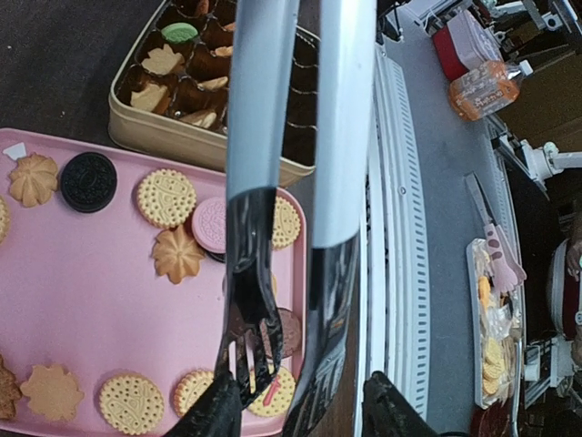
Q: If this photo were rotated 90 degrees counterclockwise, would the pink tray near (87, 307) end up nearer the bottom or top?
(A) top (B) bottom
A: (B) bottom
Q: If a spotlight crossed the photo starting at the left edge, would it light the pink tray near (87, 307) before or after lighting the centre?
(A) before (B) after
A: (A) before
